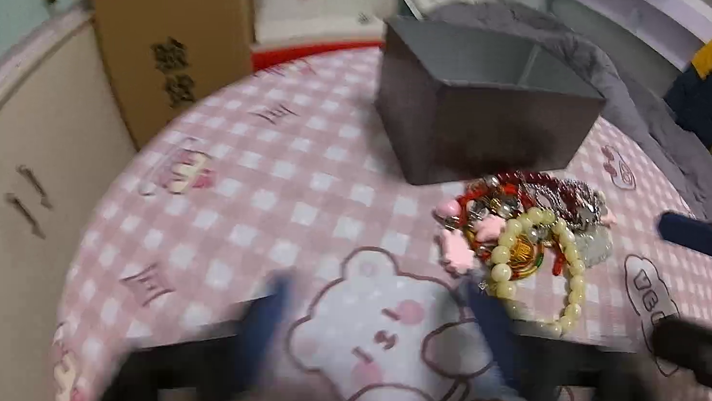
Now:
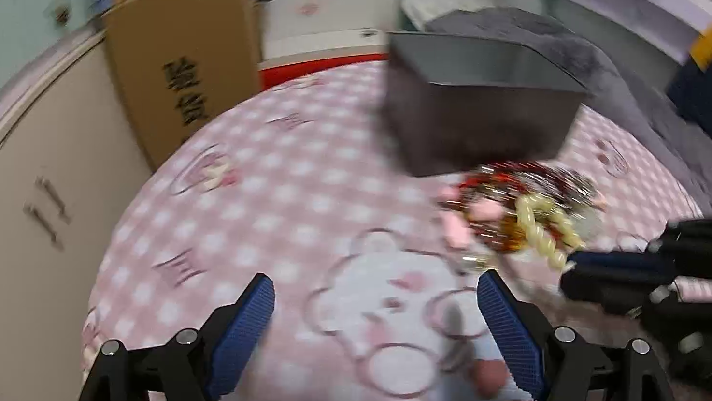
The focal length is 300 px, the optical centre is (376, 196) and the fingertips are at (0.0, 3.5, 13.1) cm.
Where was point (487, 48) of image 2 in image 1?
[496, 45]
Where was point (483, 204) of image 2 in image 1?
[488, 222]
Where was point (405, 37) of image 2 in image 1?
[408, 25]
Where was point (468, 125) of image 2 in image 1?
[474, 128]
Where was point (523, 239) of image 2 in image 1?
[529, 263]
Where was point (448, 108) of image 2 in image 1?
[454, 109]
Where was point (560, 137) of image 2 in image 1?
[572, 147]
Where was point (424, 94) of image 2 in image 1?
[427, 91]
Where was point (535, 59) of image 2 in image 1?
[547, 59]
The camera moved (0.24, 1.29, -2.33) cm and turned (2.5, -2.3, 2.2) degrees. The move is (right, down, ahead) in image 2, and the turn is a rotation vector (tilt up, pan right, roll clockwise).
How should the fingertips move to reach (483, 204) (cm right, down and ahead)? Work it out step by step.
Match in image 1: (488, 222)
Lens distortion: small
Corrected for the turn = (488, 222) rotated by (-2.5, 2.3, -2.2) degrees = (504, 231)
Shift in y = 231 - 204 = 27 px
Pixels from centre = 231 - 196 = 35 px
Depth = (focal length * move down - pixels from centre * move ahead) / shift = (300 * 1.29 - 35 * (-2.33)) / 27 = (387 - (-81.55)) / 27 = 468.55 / 27 = 17.4 cm
Right of the camera ≈ 6.5 cm
Down from the camera ≈ 0.5 cm
From the fingertips = (right, down, depth) - fingertips = (6.5, 0.5, 17.4) - (0.0, 3.5, 13.1) = (6.5, -3.0, 4.3) cm
Would closing now pinch that exact spot? no
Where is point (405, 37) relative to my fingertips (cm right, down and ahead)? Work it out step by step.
Match in image 1: (408, 25)
Lens distortion: too large to triangulate
Depth ≈ 20.7 cm
Right of the camera ≈ 2.3 cm
Down from the camera ≈ -12.1 cm
From the fingertips = (right, down, depth) - fingertips = (2.3, -12.1, 20.7) - (0.0, 3.5, 13.1) = (2.3, -15.6, 7.6) cm
Would closing now pinch that exact spot? no
